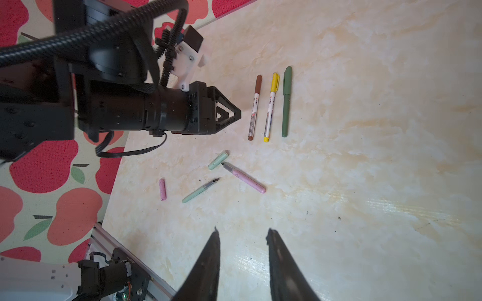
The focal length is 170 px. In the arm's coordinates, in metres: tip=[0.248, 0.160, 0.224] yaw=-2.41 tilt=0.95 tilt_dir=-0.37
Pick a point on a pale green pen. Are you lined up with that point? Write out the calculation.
Pale green pen: at (206, 185)
Spot straight below the gripper: (314, 217)
Offset right in the image ~ -0.226 m
Offset up in the image ~ 0.061 m
Image right, in the arm's axes = (cos(yaw), sin(yaw)) = (cos(-2.41), sin(-2.41)) = (-0.744, -0.668)
Image up, in the arm's axes = (-sin(yaw), cos(yaw)) = (0.668, -0.744)
Move = offset right * image right + offset up * image up = -0.226 * (-0.744, -0.668) + 0.061 * (0.668, -0.744) = (0.209, 0.106) m
Goal = tip + move = (0.248, 0.160) + (0.209, 0.106) = (0.457, 0.266) m
Distance to move = sqrt(0.209**2 + 0.106**2) = 0.234 m
Lined up (within 0.02 m)? 0.234 >= 0.02, so no
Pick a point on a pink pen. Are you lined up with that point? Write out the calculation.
Pink pen: at (228, 166)
Spot straight below the gripper: (314, 217)
Offset right in the image ~ -0.164 m
Offset up in the image ~ 0.095 m
Image right, in the arm's axes = (cos(yaw), sin(yaw)) = (cos(-2.41), sin(-2.41)) = (-0.744, -0.668)
Image up, in the arm's axes = (-sin(yaw), cos(yaw)) = (0.668, -0.744)
Move = offset right * image right + offset up * image up = -0.164 * (-0.744, -0.668) + 0.095 * (0.668, -0.744) = (0.185, 0.039) m
Goal = tip + move = (0.248, 0.160) + (0.185, 0.039) = (0.433, 0.199) m
Distance to move = sqrt(0.185**2 + 0.039**2) = 0.189 m
Lined up (within 0.02 m)? 0.189 >= 0.02, so no
